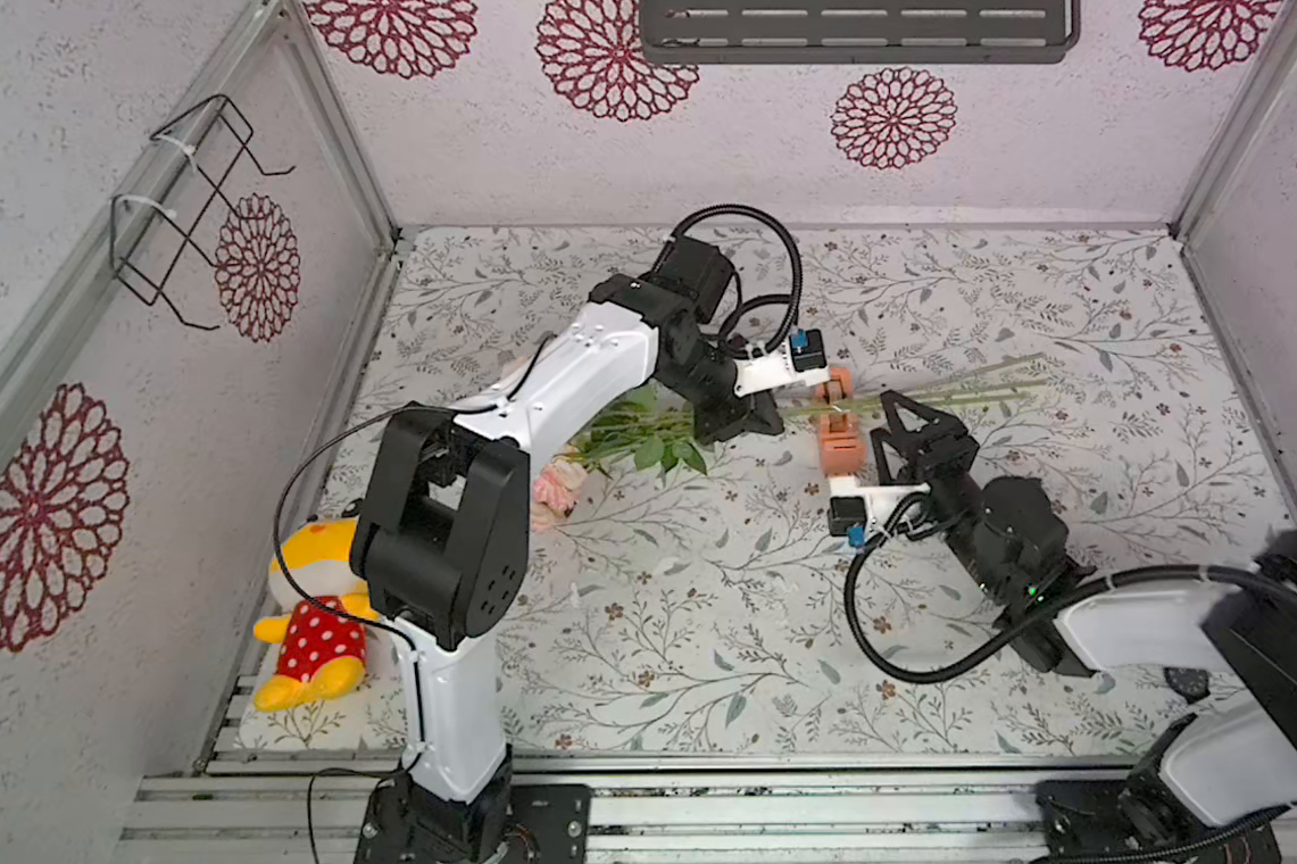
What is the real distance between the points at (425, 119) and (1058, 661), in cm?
97.4
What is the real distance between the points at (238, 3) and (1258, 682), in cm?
112.2
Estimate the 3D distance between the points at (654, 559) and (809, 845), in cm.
30.9
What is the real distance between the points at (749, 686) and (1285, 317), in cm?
81.6
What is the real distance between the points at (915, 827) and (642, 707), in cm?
27.5
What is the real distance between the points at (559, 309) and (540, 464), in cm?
60.9
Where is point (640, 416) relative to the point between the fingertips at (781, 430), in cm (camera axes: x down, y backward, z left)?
-1.6, 1.1, 14.6
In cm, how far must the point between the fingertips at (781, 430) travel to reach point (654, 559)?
20.5
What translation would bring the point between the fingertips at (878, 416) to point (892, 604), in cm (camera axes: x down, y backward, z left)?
20.2, -3.5, -2.1
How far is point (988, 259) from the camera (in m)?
1.206
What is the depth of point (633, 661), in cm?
85.5
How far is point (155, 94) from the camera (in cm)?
79.9
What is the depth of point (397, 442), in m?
0.513
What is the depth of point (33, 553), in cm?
66.5
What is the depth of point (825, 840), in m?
0.758
